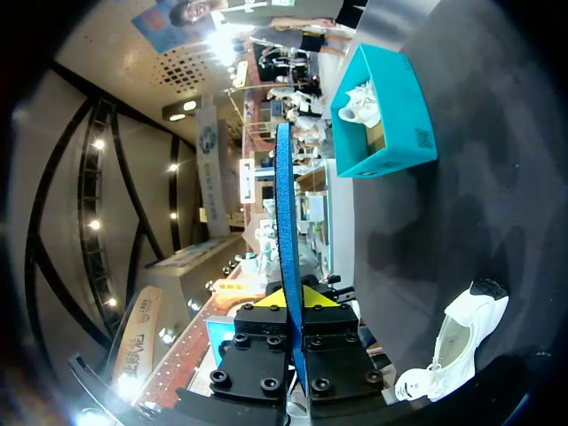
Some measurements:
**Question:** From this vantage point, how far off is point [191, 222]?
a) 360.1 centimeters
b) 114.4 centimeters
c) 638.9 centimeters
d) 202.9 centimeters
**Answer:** c

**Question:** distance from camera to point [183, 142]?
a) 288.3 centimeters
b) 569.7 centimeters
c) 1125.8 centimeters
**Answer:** b

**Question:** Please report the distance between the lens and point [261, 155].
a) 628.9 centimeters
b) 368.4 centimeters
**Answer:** a

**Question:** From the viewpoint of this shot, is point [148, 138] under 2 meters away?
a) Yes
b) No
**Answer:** b

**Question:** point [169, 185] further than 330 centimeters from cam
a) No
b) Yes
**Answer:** b

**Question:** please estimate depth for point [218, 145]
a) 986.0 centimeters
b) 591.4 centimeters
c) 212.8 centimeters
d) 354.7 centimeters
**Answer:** b

